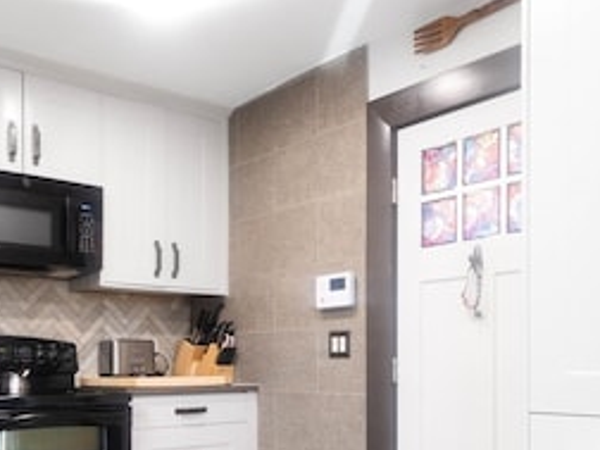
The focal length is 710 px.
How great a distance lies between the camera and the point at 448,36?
2918mm

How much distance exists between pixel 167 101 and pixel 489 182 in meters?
1.72

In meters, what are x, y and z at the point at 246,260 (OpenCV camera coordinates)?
(-0.29, 0.20, 3.69)

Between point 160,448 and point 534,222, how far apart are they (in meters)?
2.00

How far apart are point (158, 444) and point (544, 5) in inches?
90.2

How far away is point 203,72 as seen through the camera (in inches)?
135

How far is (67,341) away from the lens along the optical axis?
334 cm

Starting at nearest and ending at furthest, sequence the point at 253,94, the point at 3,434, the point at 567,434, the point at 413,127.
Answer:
the point at 567,434 < the point at 3,434 < the point at 413,127 < the point at 253,94

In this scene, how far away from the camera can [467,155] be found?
2861 millimetres

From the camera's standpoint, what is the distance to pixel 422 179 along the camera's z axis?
9.86 feet

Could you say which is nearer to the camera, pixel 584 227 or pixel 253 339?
pixel 584 227

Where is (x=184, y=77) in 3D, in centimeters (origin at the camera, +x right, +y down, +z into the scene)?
(-57, -69, 347)

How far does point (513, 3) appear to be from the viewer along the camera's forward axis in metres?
2.73

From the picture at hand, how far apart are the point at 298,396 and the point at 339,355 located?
0.33 m

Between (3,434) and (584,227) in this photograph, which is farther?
(3,434)

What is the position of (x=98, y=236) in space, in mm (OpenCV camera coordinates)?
(-949, 62, 3248)

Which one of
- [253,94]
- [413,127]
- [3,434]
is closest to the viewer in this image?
[3,434]

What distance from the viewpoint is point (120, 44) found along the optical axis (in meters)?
3.09

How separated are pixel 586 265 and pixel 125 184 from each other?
7.56 feet

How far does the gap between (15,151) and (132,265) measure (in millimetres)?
750

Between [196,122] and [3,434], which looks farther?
[196,122]

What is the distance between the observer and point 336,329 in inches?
125

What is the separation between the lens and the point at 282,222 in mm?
3515
